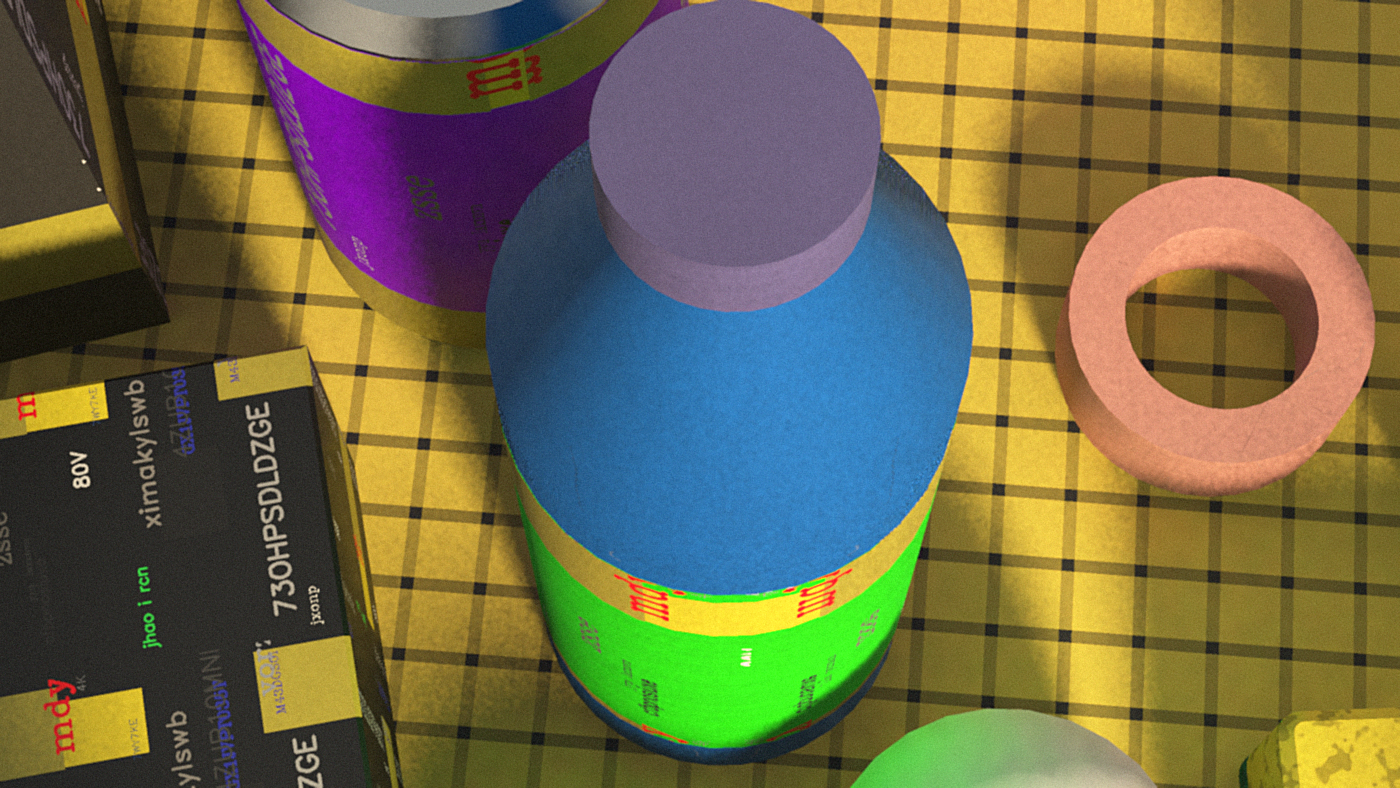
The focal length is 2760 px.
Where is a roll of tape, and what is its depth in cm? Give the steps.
Position in the image: (1251, 252)
Opposite edges: (1122, 469), (1300, 202)
Span in the image = √((1300 - 1122)² + (469 - 202)²) = 321 px
True span ≈ 5.4 cm
Depth = focal length · true span / span in the image = 2760 · 5.4 / 321 = 46.4 cm
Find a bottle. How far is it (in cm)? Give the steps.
Position in the image: (727, 385)
Opposite edges: (503, 432), (972, 329)
Span in the image = √((972 - 503)² + (432 - 329)²) = 480 px
True span ≈ 5.8 cm
Depth = focal length · true span / span in the image = 2760 · 5.8 / 480 = 33.4 cm
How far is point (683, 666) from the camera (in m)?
0.385
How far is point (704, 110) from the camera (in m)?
0.285
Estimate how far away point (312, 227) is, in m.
0.481
